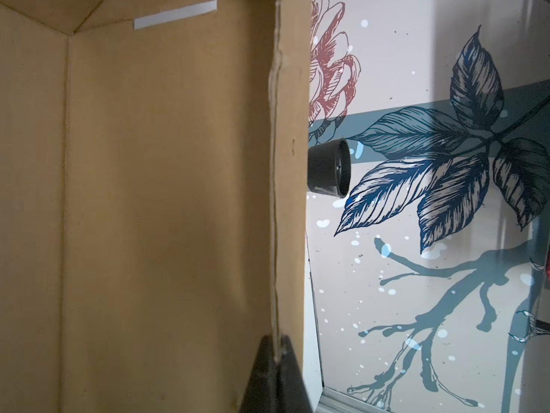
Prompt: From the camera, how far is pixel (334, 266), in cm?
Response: 56.8 centimetres or so.

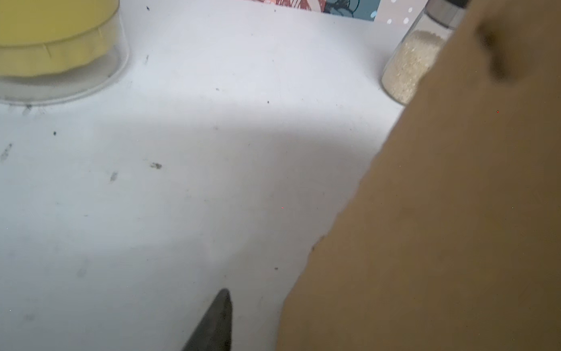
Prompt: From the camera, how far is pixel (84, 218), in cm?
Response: 15.2 centimetres or so.

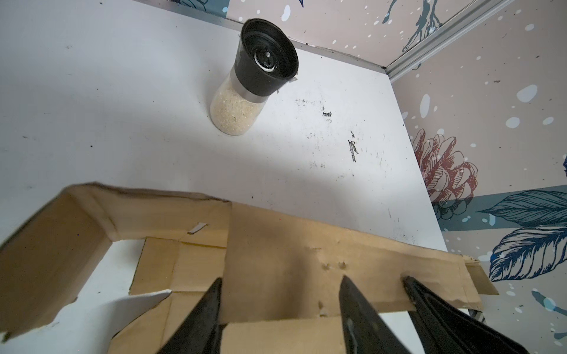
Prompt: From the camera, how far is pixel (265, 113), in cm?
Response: 33.2 centimetres or so.

